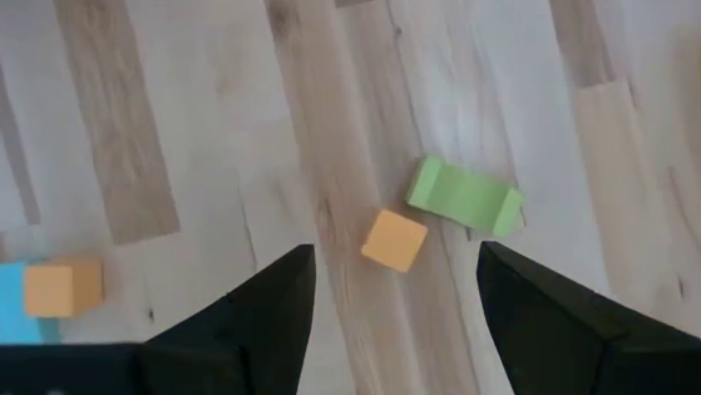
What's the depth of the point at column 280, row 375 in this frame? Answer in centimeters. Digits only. 7.7
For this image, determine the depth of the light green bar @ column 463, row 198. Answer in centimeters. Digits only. 24.5
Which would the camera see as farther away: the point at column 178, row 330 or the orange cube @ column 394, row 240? orange cube @ column 394, row 240
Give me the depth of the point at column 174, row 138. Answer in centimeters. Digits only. 26.4
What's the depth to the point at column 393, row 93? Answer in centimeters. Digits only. 25.7
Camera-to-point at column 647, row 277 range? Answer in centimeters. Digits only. 25.6
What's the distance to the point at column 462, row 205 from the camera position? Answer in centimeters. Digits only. 24.6
